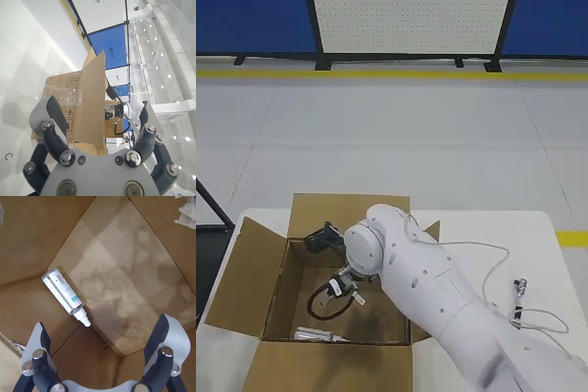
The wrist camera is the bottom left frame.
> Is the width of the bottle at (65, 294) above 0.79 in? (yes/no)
yes
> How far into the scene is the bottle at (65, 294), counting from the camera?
22.7 cm
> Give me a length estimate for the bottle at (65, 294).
14.3 cm
